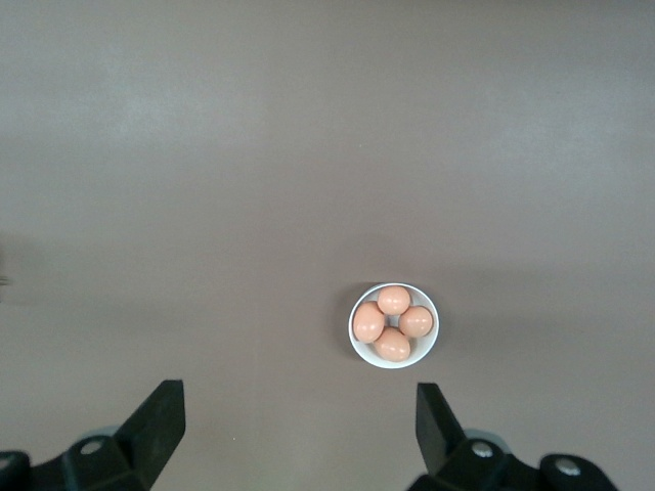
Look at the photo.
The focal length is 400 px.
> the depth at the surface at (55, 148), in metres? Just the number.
0.520
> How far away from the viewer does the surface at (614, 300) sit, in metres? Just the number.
0.562
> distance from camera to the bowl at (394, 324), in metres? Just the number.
0.541
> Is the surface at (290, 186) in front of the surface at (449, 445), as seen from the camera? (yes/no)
No.
